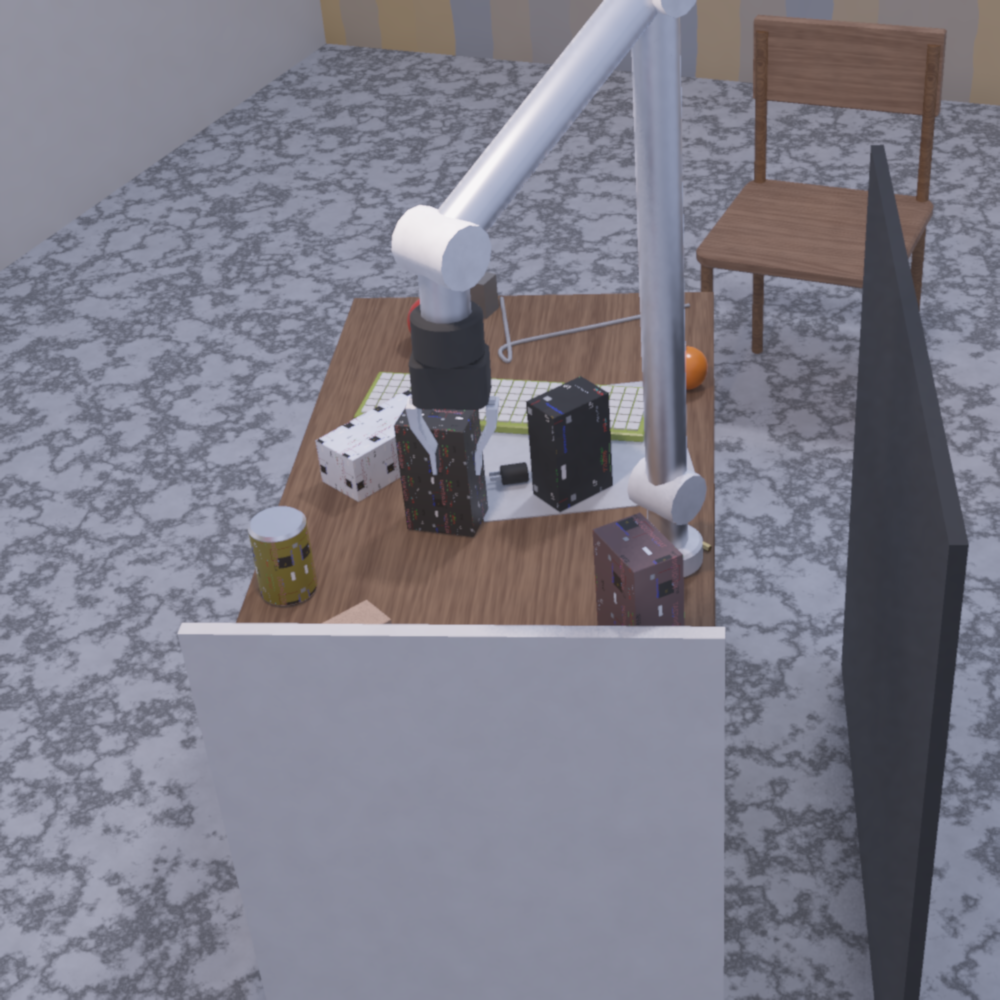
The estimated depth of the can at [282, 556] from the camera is 2.1 m.
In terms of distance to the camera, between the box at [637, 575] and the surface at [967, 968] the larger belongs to the surface at [967, 968].
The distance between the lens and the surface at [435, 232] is 1.6 m.
